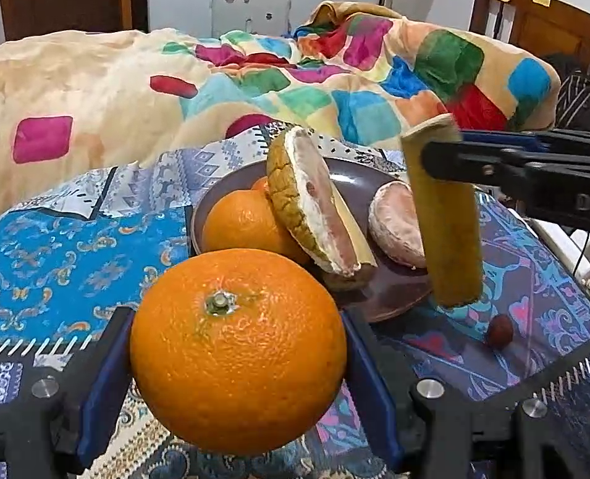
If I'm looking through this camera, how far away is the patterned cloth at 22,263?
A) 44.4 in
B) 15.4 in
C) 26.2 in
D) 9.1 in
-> D) 9.1 in
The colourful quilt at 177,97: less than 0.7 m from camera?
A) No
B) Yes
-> B) Yes
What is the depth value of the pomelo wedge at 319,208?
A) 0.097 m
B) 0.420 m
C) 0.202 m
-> C) 0.202 m
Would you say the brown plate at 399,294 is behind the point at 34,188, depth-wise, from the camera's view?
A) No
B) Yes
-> A) No
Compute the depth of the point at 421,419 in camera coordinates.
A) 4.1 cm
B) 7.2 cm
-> B) 7.2 cm
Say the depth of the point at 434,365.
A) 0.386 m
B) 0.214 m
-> B) 0.214 m
